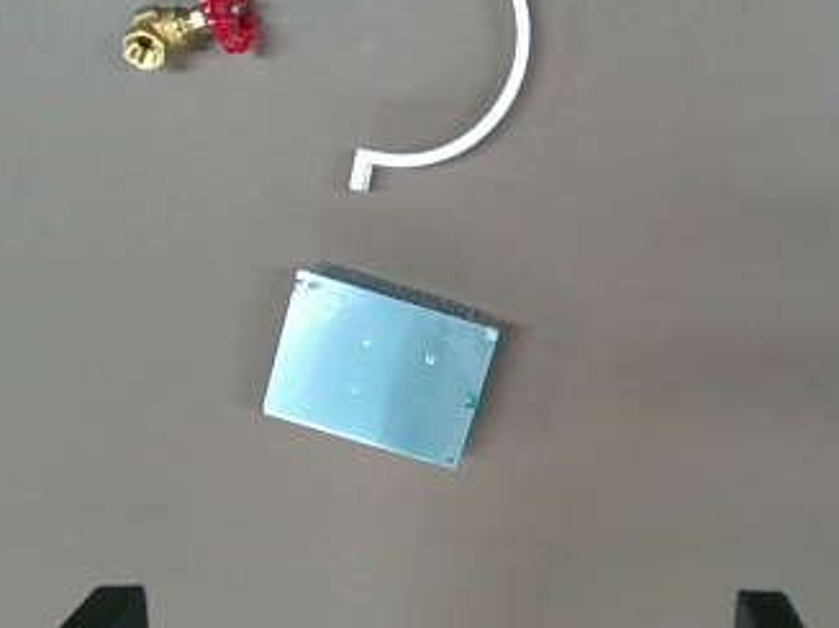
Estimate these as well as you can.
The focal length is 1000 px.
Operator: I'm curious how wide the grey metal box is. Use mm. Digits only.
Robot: 130
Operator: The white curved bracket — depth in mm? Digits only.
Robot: 610
